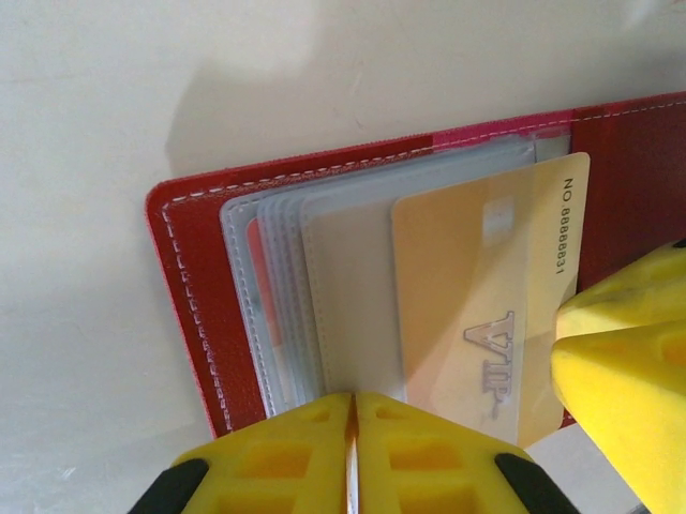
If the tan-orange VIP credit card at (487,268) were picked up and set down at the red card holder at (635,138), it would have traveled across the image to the right.
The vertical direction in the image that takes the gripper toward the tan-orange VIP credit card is up.
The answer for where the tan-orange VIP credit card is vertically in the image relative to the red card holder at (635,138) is down.
